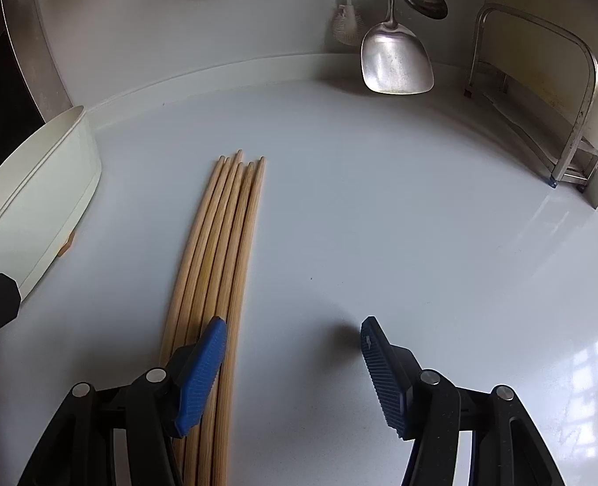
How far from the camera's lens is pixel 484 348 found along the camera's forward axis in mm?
109

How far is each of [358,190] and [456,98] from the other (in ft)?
0.929

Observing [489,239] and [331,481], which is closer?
[331,481]

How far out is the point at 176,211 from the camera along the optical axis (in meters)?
0.186

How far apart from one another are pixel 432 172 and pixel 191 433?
236mm

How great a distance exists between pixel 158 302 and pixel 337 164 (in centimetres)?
16.0

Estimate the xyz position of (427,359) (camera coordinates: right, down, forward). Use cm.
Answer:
(6.2, 5.5, 11.1)

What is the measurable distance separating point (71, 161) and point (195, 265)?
15.7 centimetres

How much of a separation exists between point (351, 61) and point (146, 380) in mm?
410

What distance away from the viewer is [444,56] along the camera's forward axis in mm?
294

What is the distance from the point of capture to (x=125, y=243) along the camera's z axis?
17.2 centimetres

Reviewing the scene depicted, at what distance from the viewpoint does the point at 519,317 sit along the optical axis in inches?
4.56

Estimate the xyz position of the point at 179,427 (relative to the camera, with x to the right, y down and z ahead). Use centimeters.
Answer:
(-3.4, 5.2, 5.8)

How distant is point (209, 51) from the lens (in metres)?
0.305

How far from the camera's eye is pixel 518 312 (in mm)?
118

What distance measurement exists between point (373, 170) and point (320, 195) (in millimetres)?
51

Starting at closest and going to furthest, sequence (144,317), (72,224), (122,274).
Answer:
(144,317)
(122,274)
(72,224)

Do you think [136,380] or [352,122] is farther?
[352,122]

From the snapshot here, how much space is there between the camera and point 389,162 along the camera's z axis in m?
0.205

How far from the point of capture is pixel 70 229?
0.174 m

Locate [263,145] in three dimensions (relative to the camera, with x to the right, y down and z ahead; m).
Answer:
(-0.031, -0.087, 0.230)

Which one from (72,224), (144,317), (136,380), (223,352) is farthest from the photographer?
(72,224)

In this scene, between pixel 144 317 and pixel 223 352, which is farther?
pixel 144 317
